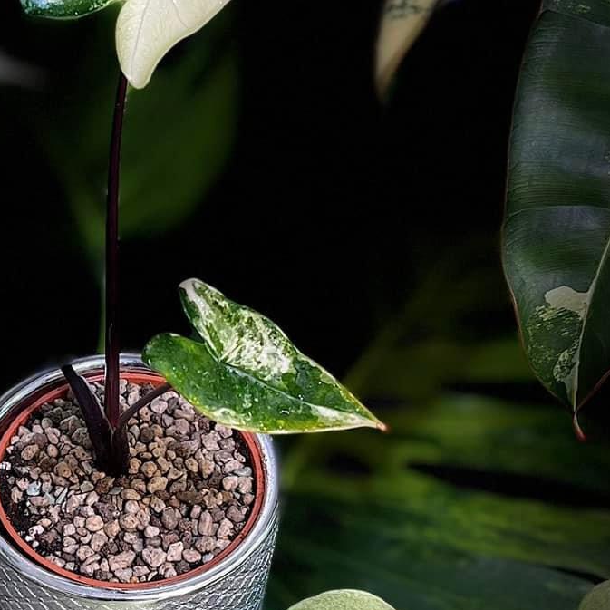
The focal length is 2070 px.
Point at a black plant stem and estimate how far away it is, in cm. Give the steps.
Location: (111, 262)
Endpoints: (108, 426), (119, 77)
Size in the image = √((119 - 108)² + (426 - 77)²) = 349 px
Physical size ≈ 9.5 cm
Depth = focal length × physical size / size in the image = 2070 × 9.5 / 349 = 56.3 cm
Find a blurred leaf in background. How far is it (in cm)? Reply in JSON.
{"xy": [587, 140], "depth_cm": 54.8}
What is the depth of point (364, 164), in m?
0.679
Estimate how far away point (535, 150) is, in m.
0.550
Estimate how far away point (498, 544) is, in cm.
65.9
